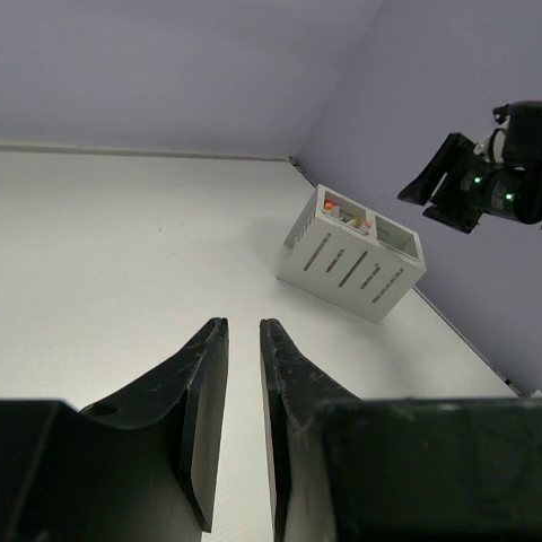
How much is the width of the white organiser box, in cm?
21.5
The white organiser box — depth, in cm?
67.0
